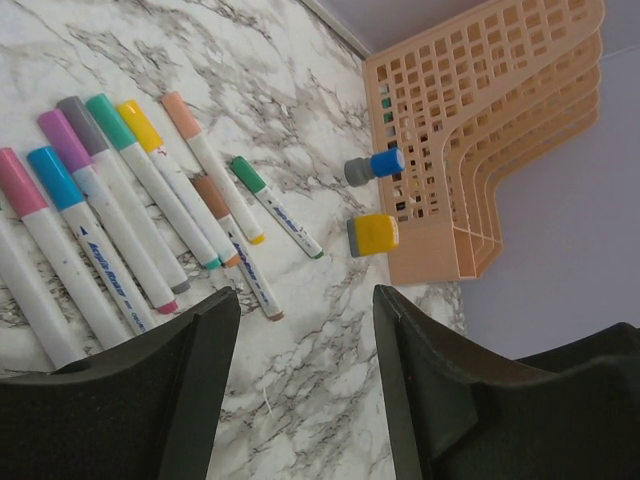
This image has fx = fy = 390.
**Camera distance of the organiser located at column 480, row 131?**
approx. 53.7 cm

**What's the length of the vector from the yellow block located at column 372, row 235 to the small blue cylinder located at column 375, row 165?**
approx. 8.0 cm

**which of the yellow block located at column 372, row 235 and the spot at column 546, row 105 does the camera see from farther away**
the spot at column 546, row 105

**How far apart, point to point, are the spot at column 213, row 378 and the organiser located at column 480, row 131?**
approx. 52.9 cm

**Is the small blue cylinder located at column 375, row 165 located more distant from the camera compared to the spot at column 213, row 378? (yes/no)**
yes

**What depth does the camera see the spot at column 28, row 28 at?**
approx. 20.0 cm

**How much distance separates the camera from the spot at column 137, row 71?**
approx. 24.9 cm

